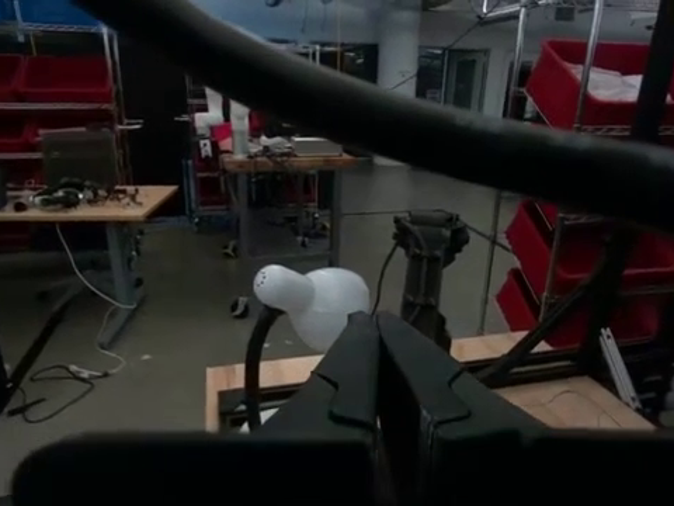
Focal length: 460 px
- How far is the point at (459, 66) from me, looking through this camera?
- Roughly 512.0 cm from the viewpoint.
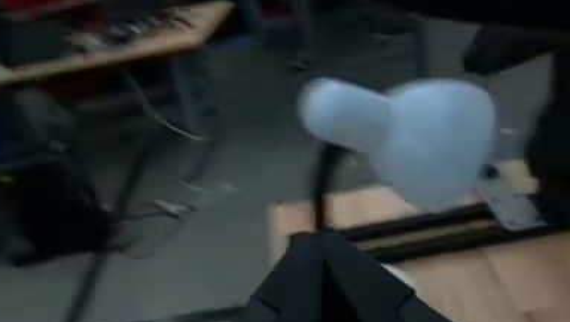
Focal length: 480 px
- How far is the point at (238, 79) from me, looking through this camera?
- Roughly 400.4 cm from the viewpoint.
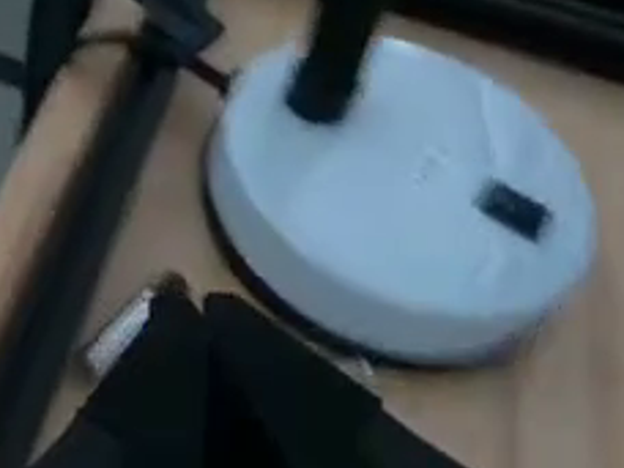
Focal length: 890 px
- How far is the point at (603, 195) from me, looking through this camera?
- Roughly 36.4 cm from the viewpoint.
